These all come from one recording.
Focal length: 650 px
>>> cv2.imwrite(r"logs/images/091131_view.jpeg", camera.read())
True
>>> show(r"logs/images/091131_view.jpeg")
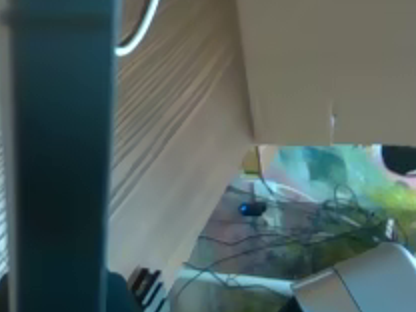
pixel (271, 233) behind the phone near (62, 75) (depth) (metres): 2.689
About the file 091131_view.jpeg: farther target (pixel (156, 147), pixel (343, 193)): pixel (343, 193)
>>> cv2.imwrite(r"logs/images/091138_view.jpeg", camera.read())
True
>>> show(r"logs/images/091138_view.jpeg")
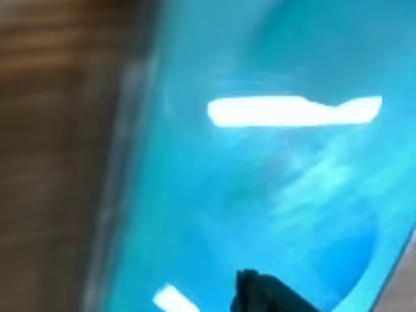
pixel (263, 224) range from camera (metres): 0.121
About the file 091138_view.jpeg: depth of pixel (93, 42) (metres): 0.089
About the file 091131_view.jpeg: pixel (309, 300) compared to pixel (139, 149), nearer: pixel (309, 300)
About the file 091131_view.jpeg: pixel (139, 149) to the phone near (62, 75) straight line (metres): 0.592
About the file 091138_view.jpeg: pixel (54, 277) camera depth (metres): 0.116
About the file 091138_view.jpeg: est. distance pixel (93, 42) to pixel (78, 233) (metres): 0.038
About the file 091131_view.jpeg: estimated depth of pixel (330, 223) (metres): 2.620
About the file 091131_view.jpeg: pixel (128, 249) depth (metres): 0.628
